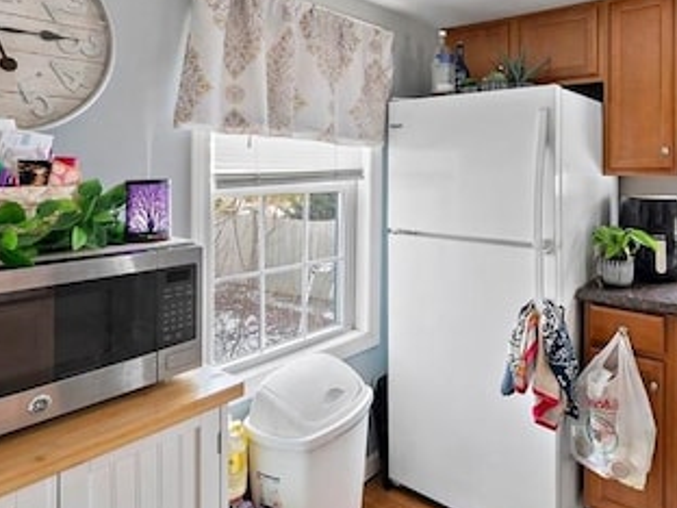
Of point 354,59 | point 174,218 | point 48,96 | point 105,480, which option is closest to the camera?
point 105,480

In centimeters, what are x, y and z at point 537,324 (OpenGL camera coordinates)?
(73, -25, -184)

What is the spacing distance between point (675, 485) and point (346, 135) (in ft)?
5.93

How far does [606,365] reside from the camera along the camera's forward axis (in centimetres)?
188

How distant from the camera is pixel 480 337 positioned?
6.82 ft

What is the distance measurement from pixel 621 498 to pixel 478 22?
2168mm

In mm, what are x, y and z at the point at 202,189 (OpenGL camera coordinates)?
(-426, 231, -1828)

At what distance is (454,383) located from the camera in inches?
86.7

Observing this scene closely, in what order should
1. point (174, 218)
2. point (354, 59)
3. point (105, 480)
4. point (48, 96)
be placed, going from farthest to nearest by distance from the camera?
1. point (354, 59)
2. point (174, 218)
3. point (48, 96)
4. point (105, 480)

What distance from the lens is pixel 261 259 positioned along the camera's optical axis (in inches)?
86.2

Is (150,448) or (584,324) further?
(584,324)

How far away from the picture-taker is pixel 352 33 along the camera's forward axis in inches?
82.1

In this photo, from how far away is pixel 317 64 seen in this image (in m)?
2.01

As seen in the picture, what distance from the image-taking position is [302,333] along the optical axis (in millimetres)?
2391

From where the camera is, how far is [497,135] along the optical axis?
6.20 ft

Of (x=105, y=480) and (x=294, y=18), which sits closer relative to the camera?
(x=105, y=480)

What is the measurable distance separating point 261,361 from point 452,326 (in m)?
0.76

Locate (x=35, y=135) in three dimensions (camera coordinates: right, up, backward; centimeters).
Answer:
(-63, 27, -122)

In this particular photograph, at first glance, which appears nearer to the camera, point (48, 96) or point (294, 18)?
point (48, 96)

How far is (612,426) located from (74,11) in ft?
7.07

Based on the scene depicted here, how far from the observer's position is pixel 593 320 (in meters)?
1.95

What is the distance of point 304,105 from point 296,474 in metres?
1.28

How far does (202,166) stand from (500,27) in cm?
156
